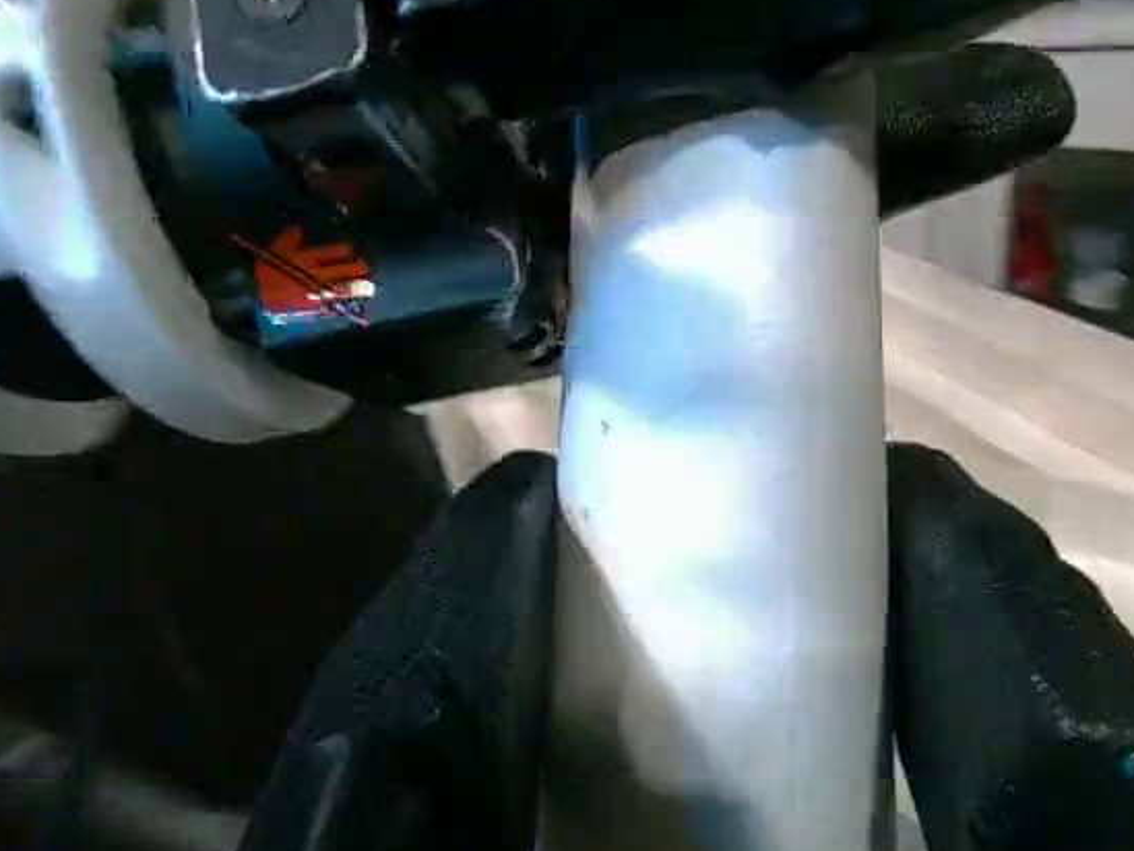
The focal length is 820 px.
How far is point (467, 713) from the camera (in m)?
0.065
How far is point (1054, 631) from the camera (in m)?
0.068
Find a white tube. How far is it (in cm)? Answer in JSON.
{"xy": [717, 781], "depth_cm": 7.6}
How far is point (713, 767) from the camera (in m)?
0.077
